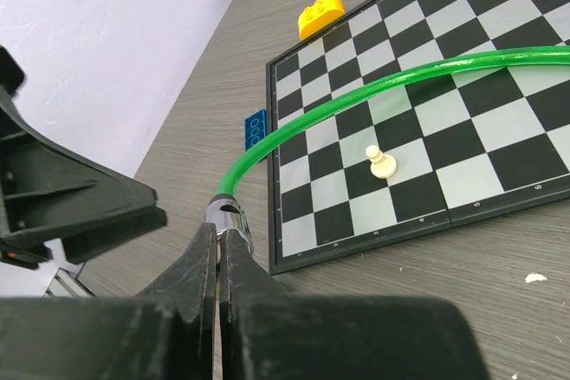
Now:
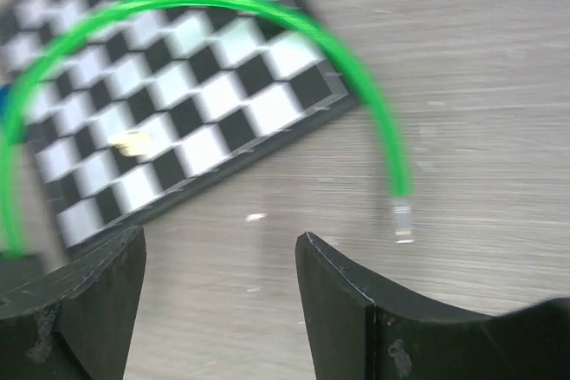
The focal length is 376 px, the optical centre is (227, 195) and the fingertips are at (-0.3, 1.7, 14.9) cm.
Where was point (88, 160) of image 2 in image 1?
[324, 178]
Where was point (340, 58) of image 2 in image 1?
out of view
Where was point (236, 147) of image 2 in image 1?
[519, 185]
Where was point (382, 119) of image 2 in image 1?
out of view
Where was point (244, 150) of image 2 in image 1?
[527, 186]
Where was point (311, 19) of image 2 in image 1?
out of view
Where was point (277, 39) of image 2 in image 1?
out of view
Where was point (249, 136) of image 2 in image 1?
[540, 174]
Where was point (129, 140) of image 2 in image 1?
[383, 159]
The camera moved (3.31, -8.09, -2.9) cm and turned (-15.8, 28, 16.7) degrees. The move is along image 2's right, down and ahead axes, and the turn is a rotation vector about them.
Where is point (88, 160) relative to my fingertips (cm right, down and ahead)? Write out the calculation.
Same point in image 1: (324, 178)
Lens distortion: small
Without the rotation = (324, 178) rotated by (15.8, -28, -16.7) degrees = (112, 68)
Parallax in y = 68 - 160 = -92 px
Pixels from centre = 68 - 195 = -127 px
Depth = (focal length * move down - pixels from centre * move ahead) / parallax = (376 * (-8.09) - (-127) * (-2.9)) / (-92) = (-3041.84 - 368.3) / (-92) = -3410.14 / (-92) = 37.1 cm
Right of the camera = (x - centre x) * depth / focal length = (88 - 227) * 37.1 / 376 = -13.7 cm
Down from the camera = (y - centre y) * depth / focal length = (160 - 195) * 37.1 / 376 = -3.5 cm
From the fingertips = (right, down, depth) - fingertips = (-13.7, -3.5, 37.1) - (-0.3, 1.7, 14.9) = (-13.4, -5.2, 22.2) cm
Is that point where the fingertips would close? no
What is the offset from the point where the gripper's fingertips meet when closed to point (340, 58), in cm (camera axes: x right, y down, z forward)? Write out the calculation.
Same point in image 1: out of view, so can't triangulate
Depth ~ 29.8 cm
Right of the camera = (x - centre x) * depth / focal length = (340 - 227) * 29.8 / 376 = 9.0 cm
Down from the camera = (y - centre y) * depth / focal length = (58 - 195) * 29.8 / 376 = -10.9 cm
From the fingertips = (right, down, depth) - fingertips = (9.0, -10.9, 29.8) - (-0.3, 1.7, 14.9) = (9.3, -12.6, 14.9) cm
Is that point where the fingertips would close? no
